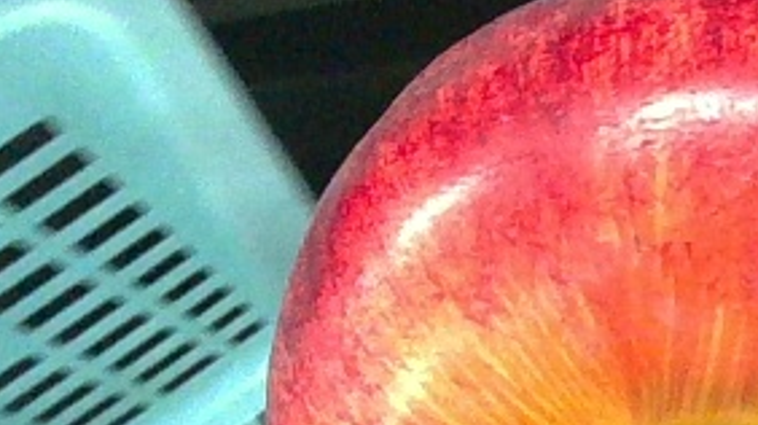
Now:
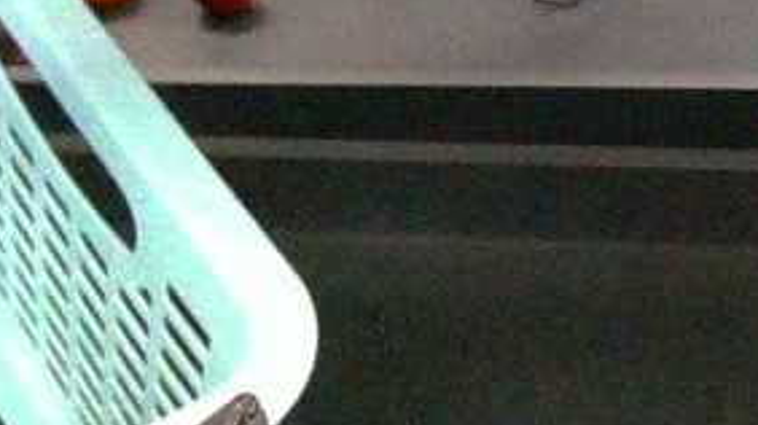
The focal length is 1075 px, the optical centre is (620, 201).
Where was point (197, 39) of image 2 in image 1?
out of view
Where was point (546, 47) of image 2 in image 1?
out of view
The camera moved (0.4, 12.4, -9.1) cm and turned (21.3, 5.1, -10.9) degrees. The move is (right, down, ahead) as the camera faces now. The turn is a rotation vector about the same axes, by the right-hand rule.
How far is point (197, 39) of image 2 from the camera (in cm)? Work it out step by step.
Same point in image 1: out of view, so can't triangulate
Depth ≈ 111.9 cm
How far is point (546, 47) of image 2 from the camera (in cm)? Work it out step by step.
Same point in image 1: out of view, so can't triangulate
Depth ≈ 108.2 cm
